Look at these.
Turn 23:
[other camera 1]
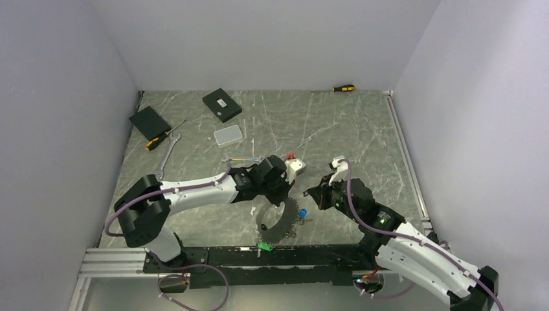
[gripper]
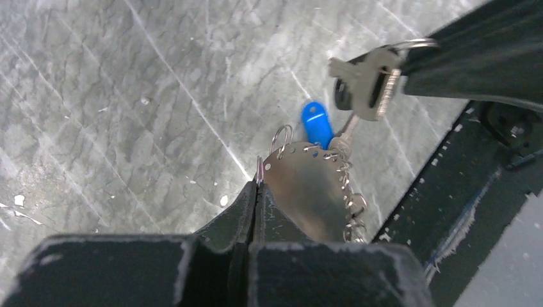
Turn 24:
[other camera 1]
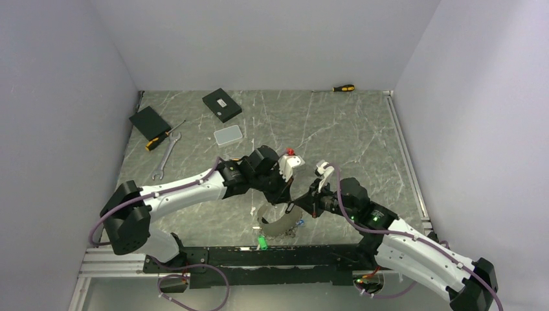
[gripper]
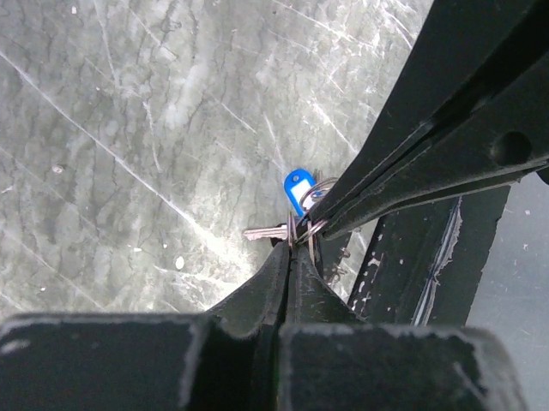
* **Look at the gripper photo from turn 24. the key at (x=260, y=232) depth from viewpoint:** 0.27 m.
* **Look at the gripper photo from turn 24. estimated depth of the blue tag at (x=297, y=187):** 0.27 m.
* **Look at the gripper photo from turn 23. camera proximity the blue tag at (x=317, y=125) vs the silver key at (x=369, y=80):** The silver key.
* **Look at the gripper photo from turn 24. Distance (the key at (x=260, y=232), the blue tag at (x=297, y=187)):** 0.04 m.
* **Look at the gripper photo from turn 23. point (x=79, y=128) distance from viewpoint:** 0.19 m.
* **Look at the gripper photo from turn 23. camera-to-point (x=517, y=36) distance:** 0.06 m.
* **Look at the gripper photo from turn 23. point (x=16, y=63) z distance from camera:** 0.18 m.
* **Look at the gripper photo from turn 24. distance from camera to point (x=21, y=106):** 0.24 m.
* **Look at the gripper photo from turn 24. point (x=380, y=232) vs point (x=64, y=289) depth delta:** 0.05 m.
